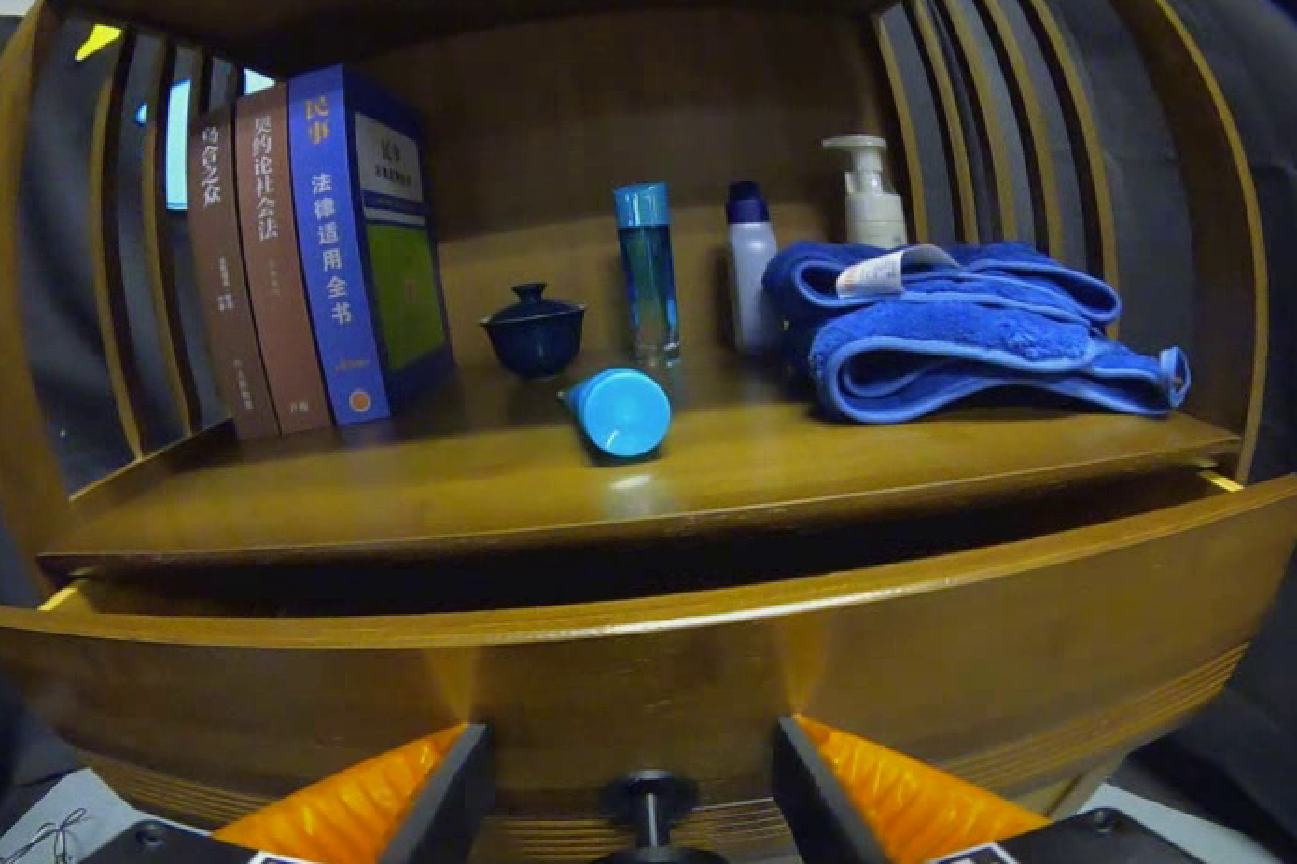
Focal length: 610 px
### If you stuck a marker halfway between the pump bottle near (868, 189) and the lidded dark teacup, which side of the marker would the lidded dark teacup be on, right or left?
left

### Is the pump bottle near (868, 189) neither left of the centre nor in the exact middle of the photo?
yes

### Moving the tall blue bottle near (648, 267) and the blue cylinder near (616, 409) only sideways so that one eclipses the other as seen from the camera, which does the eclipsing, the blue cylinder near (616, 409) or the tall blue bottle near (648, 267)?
the blue cylinder

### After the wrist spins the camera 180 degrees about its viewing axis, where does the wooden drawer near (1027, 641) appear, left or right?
left

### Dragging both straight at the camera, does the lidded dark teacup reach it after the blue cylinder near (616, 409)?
yes

